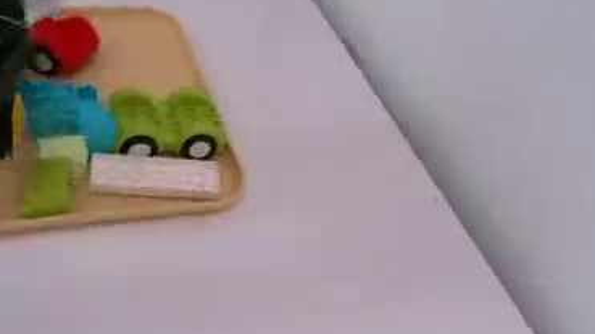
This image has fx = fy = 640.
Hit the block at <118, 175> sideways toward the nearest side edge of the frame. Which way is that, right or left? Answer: Left
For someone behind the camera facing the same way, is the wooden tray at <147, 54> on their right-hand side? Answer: No
